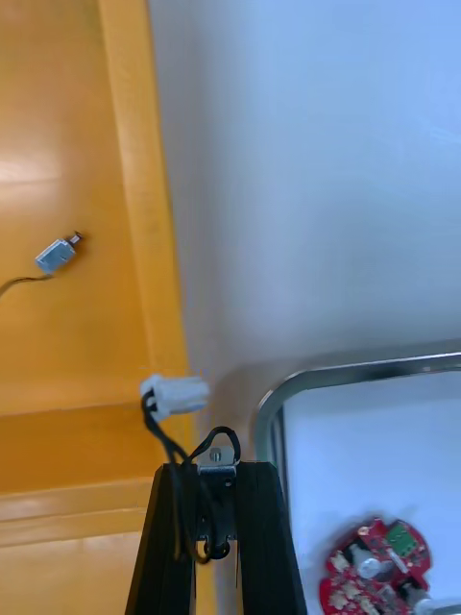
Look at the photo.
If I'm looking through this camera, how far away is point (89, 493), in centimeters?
17.4
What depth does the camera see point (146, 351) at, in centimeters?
22.6
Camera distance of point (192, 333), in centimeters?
22.9
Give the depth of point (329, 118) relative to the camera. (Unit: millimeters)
204
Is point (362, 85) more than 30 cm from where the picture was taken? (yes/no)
no
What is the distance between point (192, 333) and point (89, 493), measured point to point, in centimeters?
9.8
